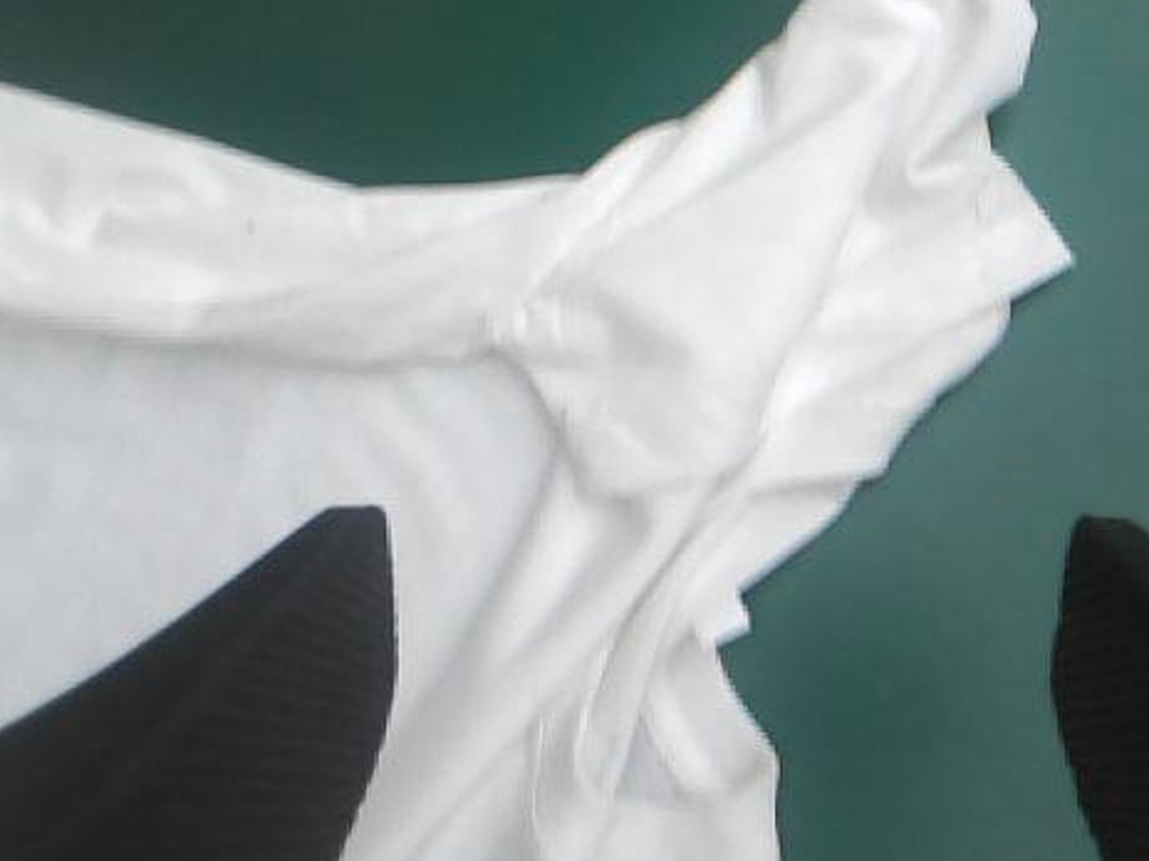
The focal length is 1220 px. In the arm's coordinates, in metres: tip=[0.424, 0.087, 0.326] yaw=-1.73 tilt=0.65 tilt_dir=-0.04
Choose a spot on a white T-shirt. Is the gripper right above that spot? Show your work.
White T-shirt: at (602, 384)
Spot straight below the gripper: (782, 622)
Error right in the image ≈ -0.056 m
Error up in the image ≈ 0.069 m
Image right, in the arm's axes = (cos(yaw), sin(yaw)) = (cos(-1.73), sin(-1.73)) = (-0.159, -0.987)
Image up, in the arm's axes = (-sin(yaw), cos(yaw)) = (0.987, -0.159)
Move = error right × image right + error up × image up = -0.056 × (-0.159, -0.987) + 0.069 × (0.987, -0.159) = (0.077, 0.044) m
New position = tip + move = (0.424, 0.087) + (0.077, 0.044) = (0.501, 0.131) m
Length of the move = √(0.077² + 0.044²) = 0.089 m
Lined up (within 0.02 m)? 0.089 ≥ 0.02, so no
